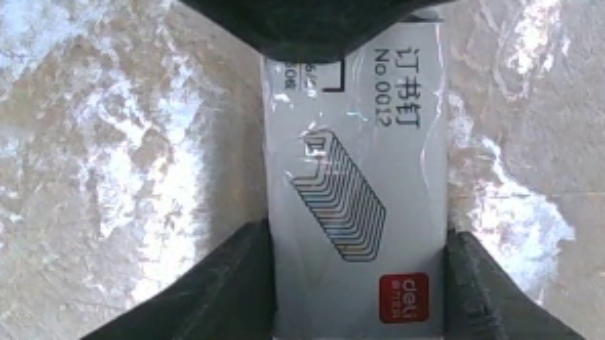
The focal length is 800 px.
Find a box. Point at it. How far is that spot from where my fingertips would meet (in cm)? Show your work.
Where the fingertips would meet: pixel (358, 247), depth ~ 14.8 cm
Box: pixel (355, 128), depth ~ 13.1 cm
Ahead = object depth - fingertip depth = 13.1 - 14.8 = -1.7 cm
Right of the fingertips ~ 0.0 cm
Down from the fingertips ~ -2.2 cm
Total distance = sqrt(ahead**2 + right**2 + down**2) = sqrt((-1.7)**2 + 0.0**2 + (-2.2)**2) = 2.8 cm
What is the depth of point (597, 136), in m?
0.154
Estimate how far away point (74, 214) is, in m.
0.148
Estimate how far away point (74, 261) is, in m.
0.149
